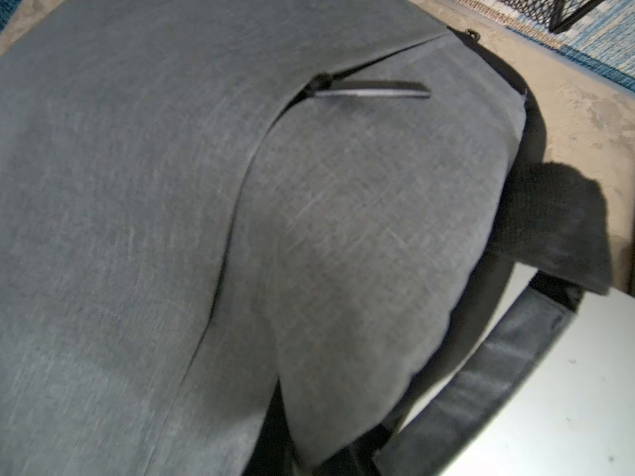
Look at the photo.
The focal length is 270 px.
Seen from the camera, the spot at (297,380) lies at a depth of 7cm.
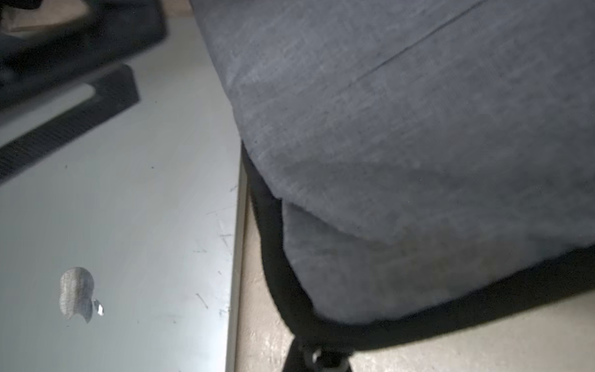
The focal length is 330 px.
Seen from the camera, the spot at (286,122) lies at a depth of 12cm.
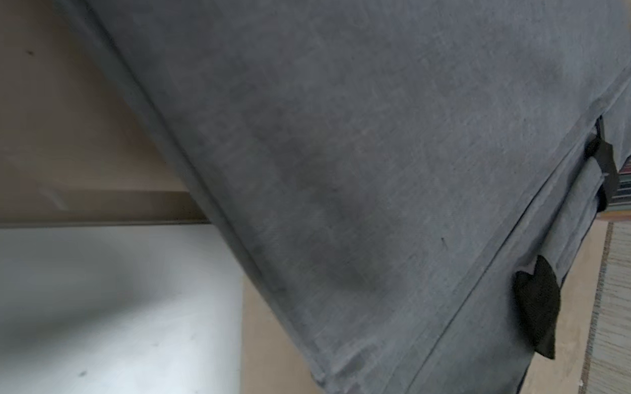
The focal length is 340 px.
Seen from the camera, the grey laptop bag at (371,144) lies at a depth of 12cm.
